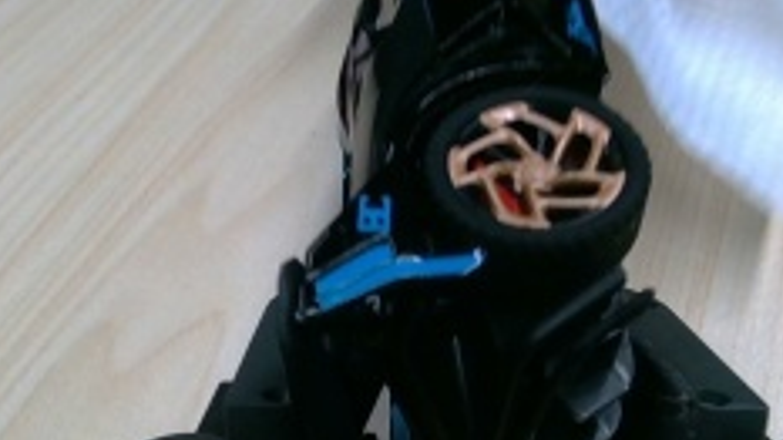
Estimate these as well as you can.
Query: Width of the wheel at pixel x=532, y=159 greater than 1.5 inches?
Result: nope
